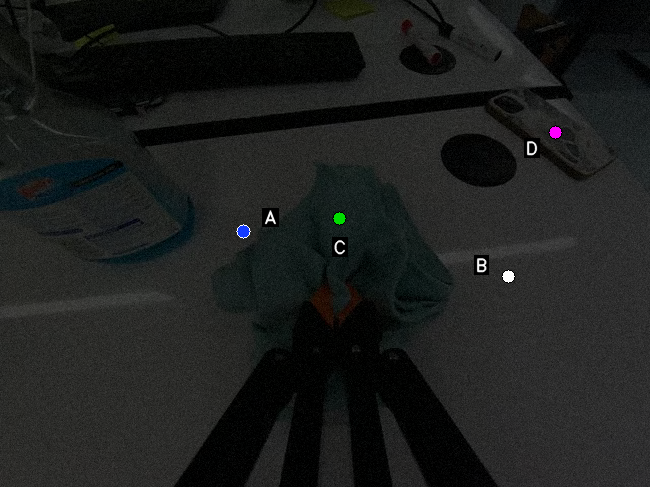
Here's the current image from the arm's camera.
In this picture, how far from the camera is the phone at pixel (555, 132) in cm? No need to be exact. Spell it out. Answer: thirty-one centimetres
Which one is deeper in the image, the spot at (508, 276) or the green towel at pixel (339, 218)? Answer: the spot at (508, 276)
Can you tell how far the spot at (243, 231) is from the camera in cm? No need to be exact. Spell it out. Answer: twenty-six centimetres
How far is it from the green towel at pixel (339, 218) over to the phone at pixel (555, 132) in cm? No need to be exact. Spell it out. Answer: thirty-four centimetres
